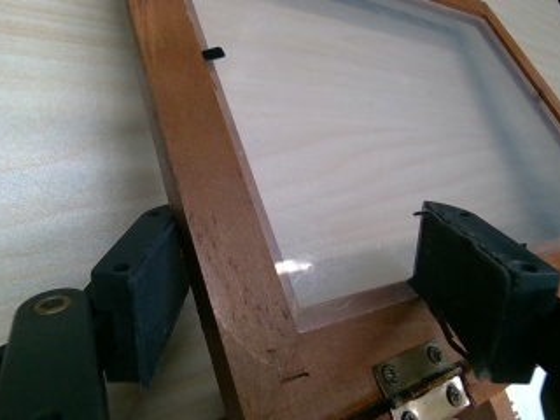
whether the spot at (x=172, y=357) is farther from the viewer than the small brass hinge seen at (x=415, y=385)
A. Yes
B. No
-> A.
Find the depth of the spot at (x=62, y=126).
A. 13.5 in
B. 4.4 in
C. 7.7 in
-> B.
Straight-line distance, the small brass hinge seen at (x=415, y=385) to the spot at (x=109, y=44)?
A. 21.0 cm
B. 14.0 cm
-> B.
